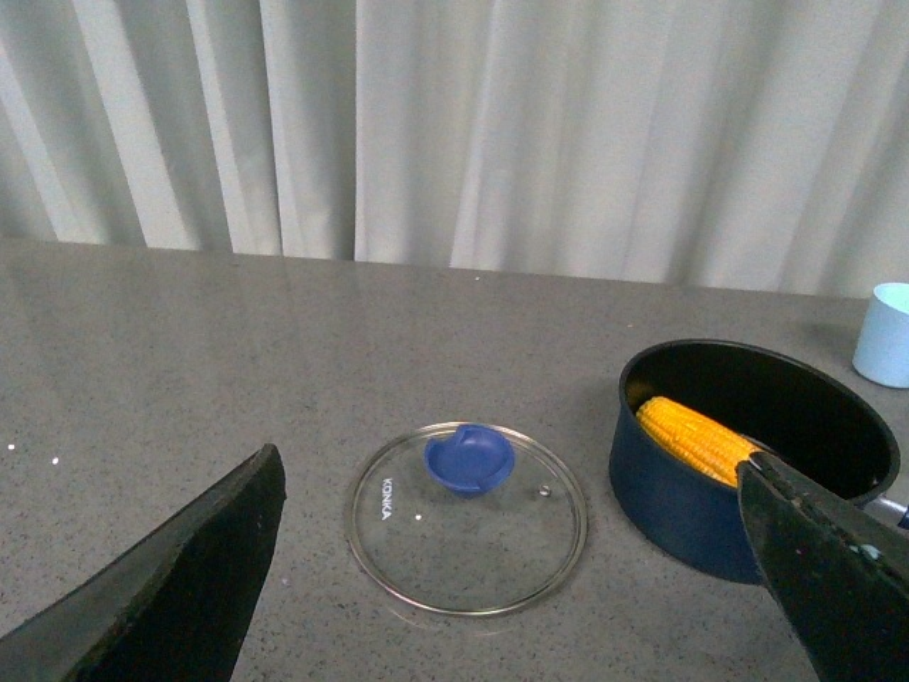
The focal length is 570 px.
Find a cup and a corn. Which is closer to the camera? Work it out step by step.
Cup: at (882, 351), depth ~ 53.2 cm
Corn: at (712, 448), depth ~ 37.7 cm
Compare the depths: 37.7 < 53.2
Closer to the camera: corn
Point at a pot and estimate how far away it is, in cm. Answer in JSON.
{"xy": [800, 415], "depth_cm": 42.2}
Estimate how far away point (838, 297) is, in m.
0.704
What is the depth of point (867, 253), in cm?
69.3
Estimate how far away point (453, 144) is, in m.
0.676
